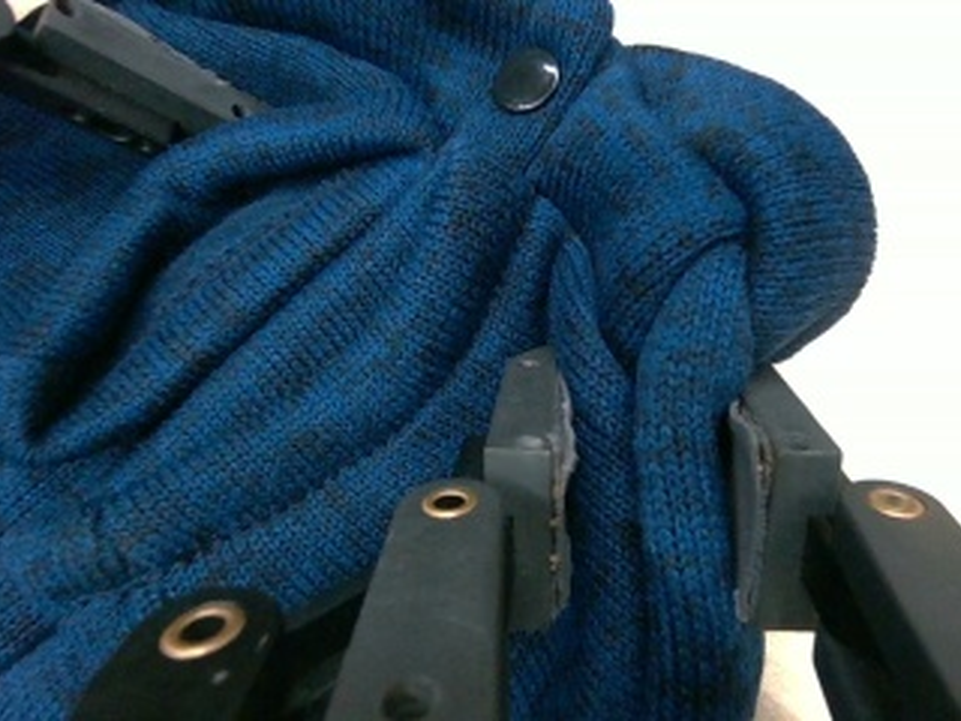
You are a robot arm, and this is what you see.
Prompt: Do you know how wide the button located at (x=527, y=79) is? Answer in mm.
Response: The button located at (x=527, y=79): about 10 millimetres.

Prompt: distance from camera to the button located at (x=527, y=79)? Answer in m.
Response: I'd estimate 0.10 metres.

